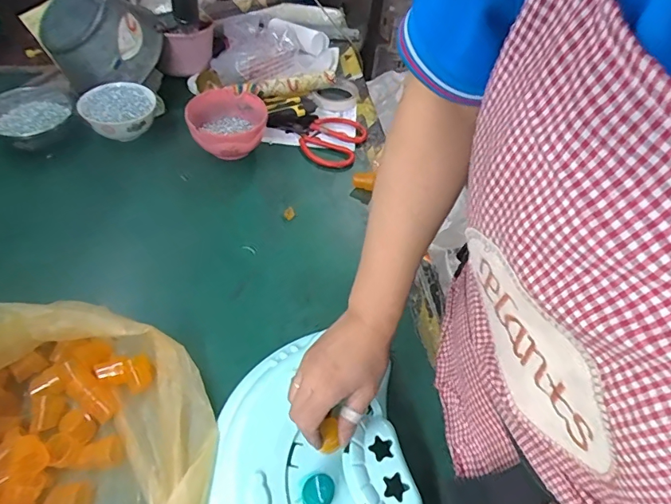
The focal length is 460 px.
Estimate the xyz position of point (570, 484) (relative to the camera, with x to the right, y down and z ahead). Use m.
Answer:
(0.132, 0.131, 0.257)

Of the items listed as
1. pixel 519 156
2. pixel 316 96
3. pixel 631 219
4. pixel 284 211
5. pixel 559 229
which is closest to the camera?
pixel 631 219

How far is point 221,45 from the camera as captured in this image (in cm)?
93.5

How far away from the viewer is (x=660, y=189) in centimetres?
14.2

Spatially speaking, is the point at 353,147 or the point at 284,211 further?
the point at 353,147

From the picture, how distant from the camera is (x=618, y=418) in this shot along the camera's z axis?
17.5 centimetres

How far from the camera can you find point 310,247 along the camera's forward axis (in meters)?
0.65

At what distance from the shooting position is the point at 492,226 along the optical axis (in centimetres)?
22.2

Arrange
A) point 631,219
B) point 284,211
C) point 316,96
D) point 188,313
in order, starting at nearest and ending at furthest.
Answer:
point 631,219, point 188,313, point 284,211, point 316,96

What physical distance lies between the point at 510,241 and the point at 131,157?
0.64m

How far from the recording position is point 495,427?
348 mm

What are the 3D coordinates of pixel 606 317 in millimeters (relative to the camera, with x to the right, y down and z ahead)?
(98, 24, 166)

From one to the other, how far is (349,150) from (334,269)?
248 mm

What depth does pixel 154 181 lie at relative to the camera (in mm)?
671

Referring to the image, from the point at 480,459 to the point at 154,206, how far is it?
517 mm

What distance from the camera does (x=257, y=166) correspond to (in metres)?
0.73

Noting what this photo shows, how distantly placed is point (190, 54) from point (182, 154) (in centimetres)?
23.2

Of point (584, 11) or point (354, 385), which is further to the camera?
point (354, 385)

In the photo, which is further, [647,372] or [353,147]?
[353,147]

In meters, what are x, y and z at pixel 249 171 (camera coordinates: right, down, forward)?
(-0.136, -0.127, 0.725)

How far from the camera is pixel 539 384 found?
23.6 cm

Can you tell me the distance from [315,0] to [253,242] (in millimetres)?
716

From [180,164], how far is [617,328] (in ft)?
2.18
